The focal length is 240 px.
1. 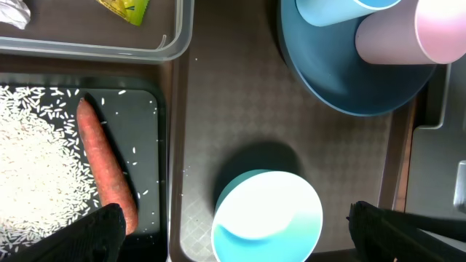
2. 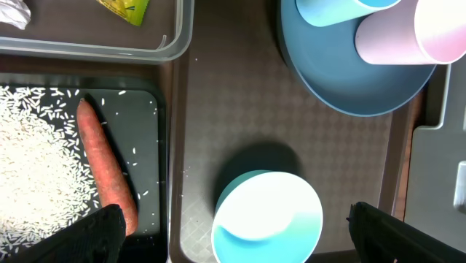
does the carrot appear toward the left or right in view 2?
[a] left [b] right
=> a
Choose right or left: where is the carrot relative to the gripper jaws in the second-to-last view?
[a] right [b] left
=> b
